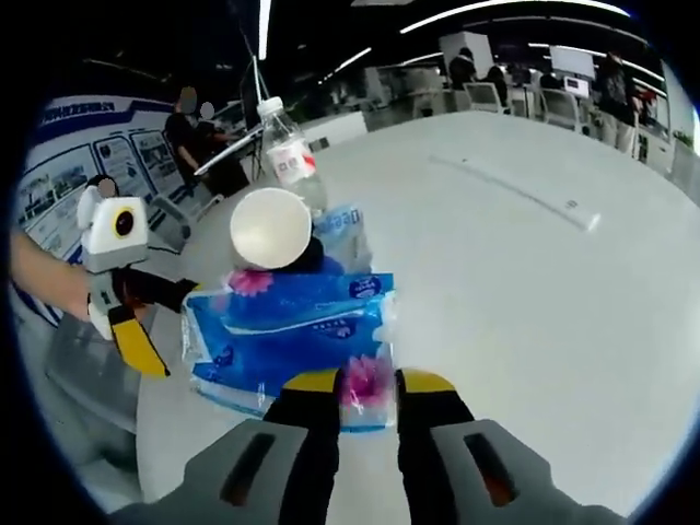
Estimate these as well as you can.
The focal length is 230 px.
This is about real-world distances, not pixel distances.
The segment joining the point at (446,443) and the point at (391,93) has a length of 5171 mm.
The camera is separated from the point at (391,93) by 3726 mm.
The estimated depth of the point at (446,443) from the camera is 50 mm.
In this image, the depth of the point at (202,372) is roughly 114 mm.
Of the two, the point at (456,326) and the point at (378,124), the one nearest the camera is the point at (456,326).
